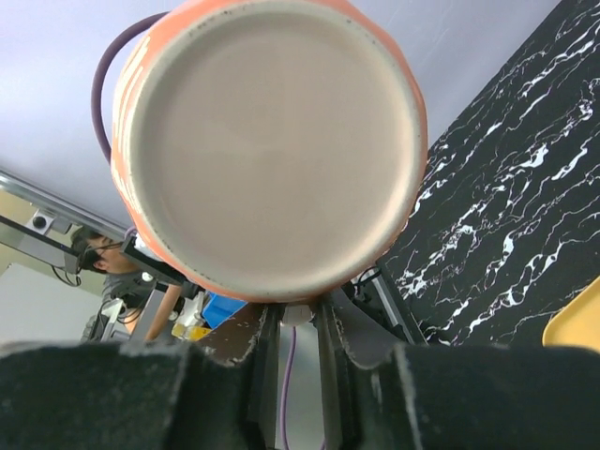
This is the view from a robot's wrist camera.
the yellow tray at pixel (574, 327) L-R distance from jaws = 28 centimeters right.
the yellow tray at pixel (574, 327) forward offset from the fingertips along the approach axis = 8 centimeters.
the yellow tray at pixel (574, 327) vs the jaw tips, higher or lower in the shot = Lower.
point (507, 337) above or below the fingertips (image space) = Below.
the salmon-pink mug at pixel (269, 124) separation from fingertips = 8 centimeters.
